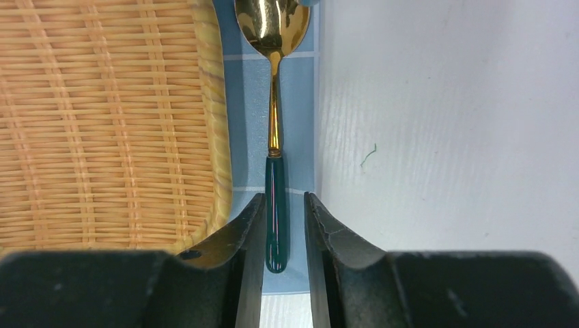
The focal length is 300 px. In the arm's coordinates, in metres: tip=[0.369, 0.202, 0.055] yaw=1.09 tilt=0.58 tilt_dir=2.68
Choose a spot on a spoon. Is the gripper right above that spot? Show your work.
Spoon: at (272, 20)
Where the gripper would land: (286, 175)
Offset right in the image: about -0.006 m
Offset up in the image: about 0.086 m
Image right, in the arm's axes = (cos(yaw), sin(yaw)) = (cos(1.09), sin(1.09)) = (0.462, 0.887)
Image up, in the arm's axes = (-sin(yaw), cos(yaw)) = (-0.887, 0.462)
Move = offset right * image right + offset up * image up = -0.006 * (0.462, 0.887) + 0.086 * (-0.887, 0.462) = (-0.079, 0.034) m
Target = tip + move = (0.369, 0.202) + (-0.079, 0.034) = (0.290, 0.236) m
Distance to move = sqrt((-0.079)^2 + 0.034^2) = 0.086 m
Lined up (within 0.02 m)? 0.086 >= 0.02, so no
